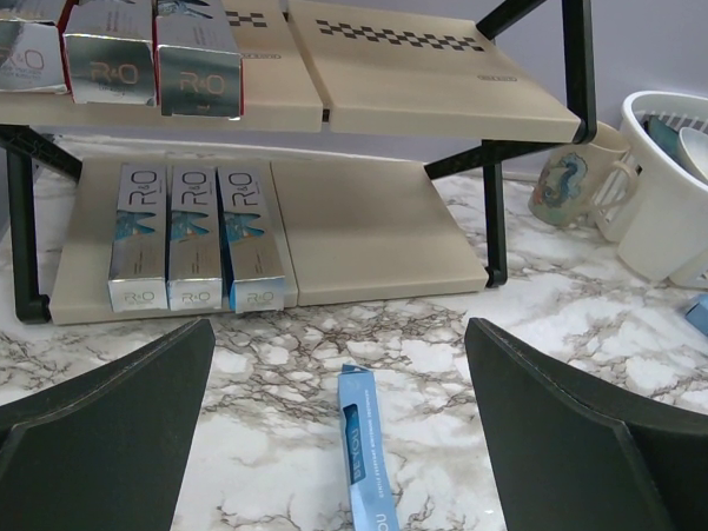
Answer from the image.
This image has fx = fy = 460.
Question: Could you figure out which of the surface at [59, 62] and the surface at [381, 476] is farther away?
Answer: the surface at [381, 476]

Question: The surface at [388, 500] nearer to the lens than the surface at [706, 475]? True or false?
Answer: false

Question: Is the distance from the camera to the surface at [158, 459] smaller than the distance from the camera to the surface at [257, 7]? True or false?
Answer: true

Question: What depth does the camera see the surface at [365, 35] at?
Answer: 0.477 meters

